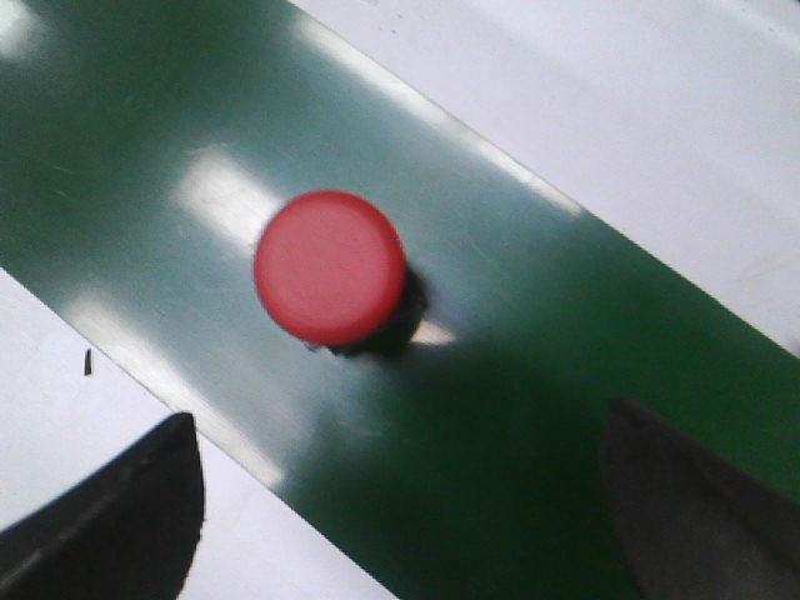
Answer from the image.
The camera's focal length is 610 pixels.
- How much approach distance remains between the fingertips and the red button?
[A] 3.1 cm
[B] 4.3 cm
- [A] 3.1 cm
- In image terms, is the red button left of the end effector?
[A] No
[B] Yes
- [B] Yes
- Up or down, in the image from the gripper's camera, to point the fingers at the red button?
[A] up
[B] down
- [A] up
